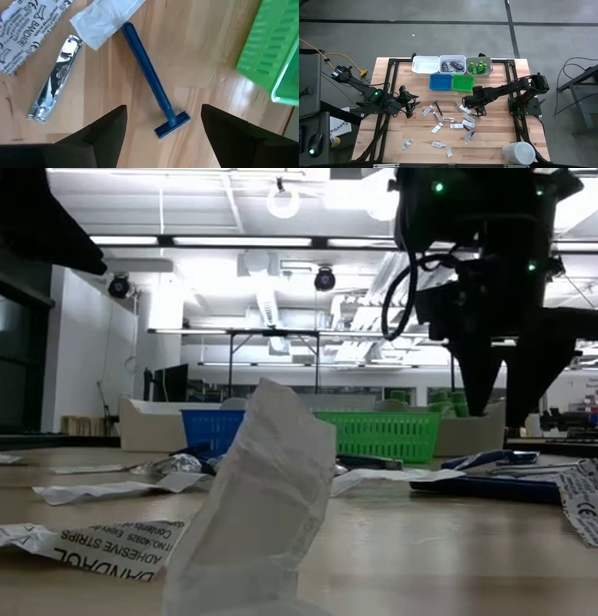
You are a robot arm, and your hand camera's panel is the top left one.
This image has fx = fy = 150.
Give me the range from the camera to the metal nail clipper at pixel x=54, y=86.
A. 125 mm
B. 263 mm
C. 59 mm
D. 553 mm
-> A.
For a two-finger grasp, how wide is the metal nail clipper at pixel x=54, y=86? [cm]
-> 1.3 cm
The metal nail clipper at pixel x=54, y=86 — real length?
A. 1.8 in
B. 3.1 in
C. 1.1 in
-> B.
